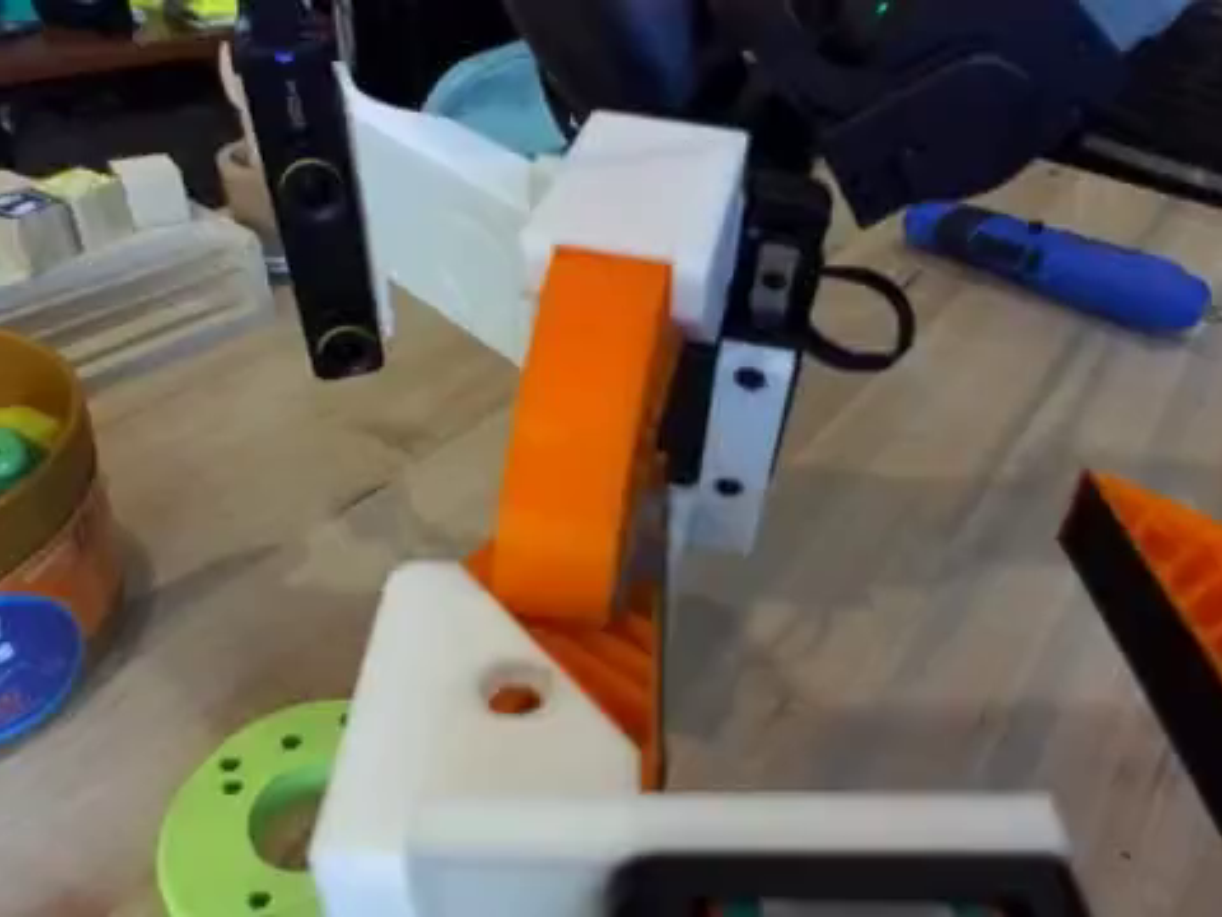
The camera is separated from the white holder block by 6.2 in.
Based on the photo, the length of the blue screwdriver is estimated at 8.1 in.
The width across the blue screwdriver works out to 1.8 in.
